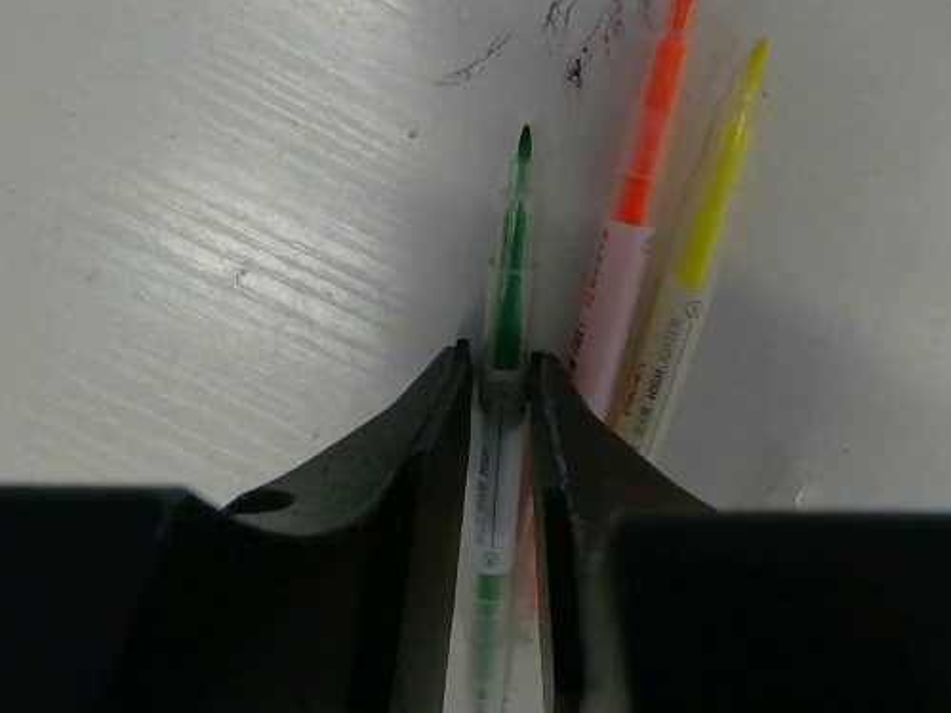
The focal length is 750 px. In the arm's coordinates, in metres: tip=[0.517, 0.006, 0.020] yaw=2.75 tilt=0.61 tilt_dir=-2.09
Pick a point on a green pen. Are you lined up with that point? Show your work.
Green pen: at (511, 244)
Going straight down, the gripper lands at: (501, 366)
Offset right in the picture ≈ 0.003 m
Offset up in the picture ≈ 0.025 m
Picture right, in the arm's axes = (cos(yaw), sin(yaw)) = (cos(2.75), sin(2.75)) = (-0.924, 0.382)
Picture up, in the arm's axes = (-sin(yaw), cos(yaw)) = (-0.382, -0.924)
Move = offset right * picture right + offset up * picture up = 0.003 * (-0.924, 0.382) + 0.025 * (-0.382, -0.924) = (-0.012, -0.022) m
Goal = tip + move = (0.517, 0.006) + (-0.012, -0.022) = (0.505, -0.016) m
Distance to move = sqrt((-0.012)^2 + (-0.022)^2) = 0.025 m
Lined up (within 0.02 m)? 0.025 >= 0.02, so no
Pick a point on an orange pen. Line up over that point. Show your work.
Orange pen: at (648, 140)
Going straight down, the gripper lands at: (501, 366)
Offset right in the picture ≈ 0.028 m
Offset up in the picture ≈ 0.045 m
Picture right, in the arm's axes = (cos(yaw), sin(yaw)) = (cos(2.75), sin(2.75)) = (-0.924, 0.382)
Picture up, in the arm's axes = (-sin(yaw), cos(yaw)) = (-0.382, -0.924)
Move = offset right * picture right + offset up * picture up = 0.028 * (-0.924, 0.382) + 0.045 * (-0.382, -0.924) = (-0.043, -0.031) m
Goal = tip + move = (0.517, 0.006) + (-0.043, -0.031) = (0.474, -0.025) m
Distance to move = sqrt((-0.043)^2 + (-0.031)^2) = 0.053 m
Already lined up (within 0.02 m)? 0.053 >= 0.02, so no
